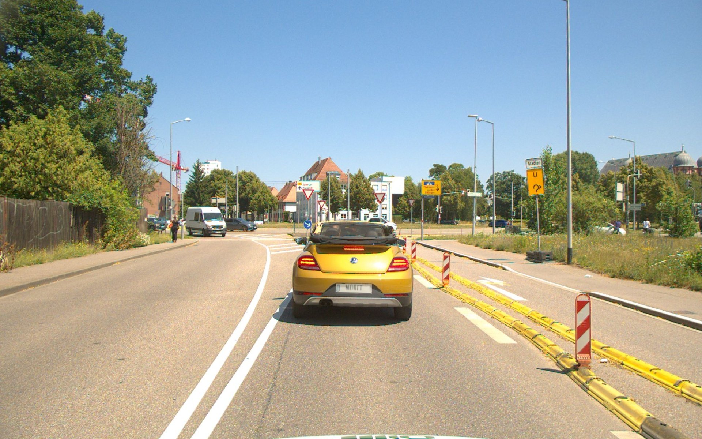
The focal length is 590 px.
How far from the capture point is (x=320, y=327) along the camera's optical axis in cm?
818

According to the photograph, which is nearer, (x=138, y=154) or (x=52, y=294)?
(x=52, y=294)

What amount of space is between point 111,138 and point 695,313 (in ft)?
107

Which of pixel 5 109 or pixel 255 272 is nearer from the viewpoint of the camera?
pixel 255 272

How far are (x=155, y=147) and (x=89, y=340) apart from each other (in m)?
30.5

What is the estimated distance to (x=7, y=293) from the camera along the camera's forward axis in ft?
41.3

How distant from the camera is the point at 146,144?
37240mm

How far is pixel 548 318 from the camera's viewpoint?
8757mm

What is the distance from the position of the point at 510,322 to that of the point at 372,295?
6.97ft

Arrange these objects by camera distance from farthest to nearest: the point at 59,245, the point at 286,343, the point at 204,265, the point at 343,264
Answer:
the point at 59,245 > the point at 204,265 > the point at 343,264 > the point at 286,343

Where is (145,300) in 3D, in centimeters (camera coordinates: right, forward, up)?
(-405, 1135, -155)

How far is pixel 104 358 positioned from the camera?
21.7 feet

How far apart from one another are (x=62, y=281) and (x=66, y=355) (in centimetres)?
945

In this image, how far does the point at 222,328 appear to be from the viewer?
821 cm

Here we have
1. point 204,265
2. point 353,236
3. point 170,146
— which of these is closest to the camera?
point 353,236

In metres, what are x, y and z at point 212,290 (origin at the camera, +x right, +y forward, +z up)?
(-3.10, 12.72, -1.52)

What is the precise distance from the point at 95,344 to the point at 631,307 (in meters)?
8.69

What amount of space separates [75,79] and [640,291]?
105ft

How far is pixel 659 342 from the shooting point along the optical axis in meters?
7.56

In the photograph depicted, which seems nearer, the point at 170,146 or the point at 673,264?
the point at 673,264

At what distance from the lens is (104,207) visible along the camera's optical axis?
26791 mm

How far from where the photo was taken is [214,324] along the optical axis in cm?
854

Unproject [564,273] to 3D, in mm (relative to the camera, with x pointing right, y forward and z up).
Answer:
(6039, 17166, -1589)
